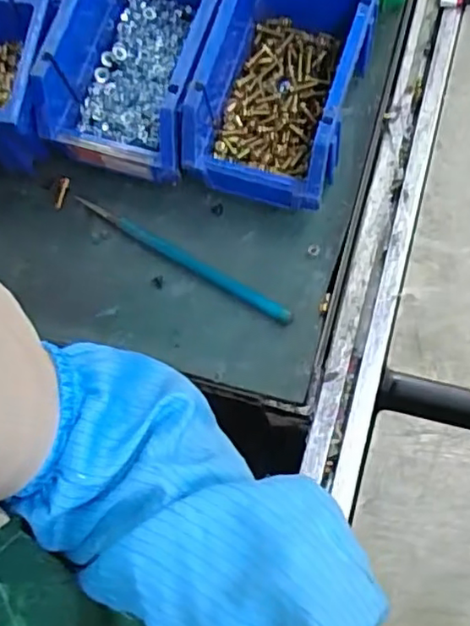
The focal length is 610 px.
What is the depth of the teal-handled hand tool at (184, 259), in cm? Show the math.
Edge pixels: (75, 198), (291, 321)
Actual span across the line of sight ≈ 17.5 cm
Span in the image = √((291 - 75)² + (321 - 198)²) = 249 px
Depth = focal length · actual span / span in the image = 610 · 17.5 / 249 = 42.9 cm
